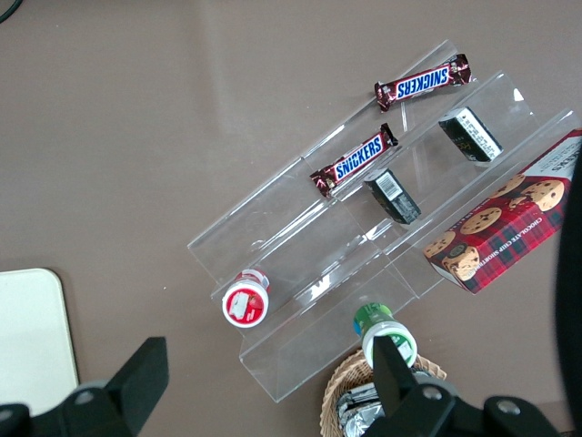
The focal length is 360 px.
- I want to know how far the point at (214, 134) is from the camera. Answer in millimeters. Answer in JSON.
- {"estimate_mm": 579}
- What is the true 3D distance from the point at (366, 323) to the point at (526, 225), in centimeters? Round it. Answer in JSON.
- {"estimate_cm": 19}
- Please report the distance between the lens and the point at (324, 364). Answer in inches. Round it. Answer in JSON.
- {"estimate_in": 20}
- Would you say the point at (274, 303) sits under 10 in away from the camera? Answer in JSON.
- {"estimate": false}
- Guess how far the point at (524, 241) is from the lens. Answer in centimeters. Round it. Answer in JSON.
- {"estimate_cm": 36}
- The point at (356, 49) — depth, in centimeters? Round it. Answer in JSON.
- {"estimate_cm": 57}
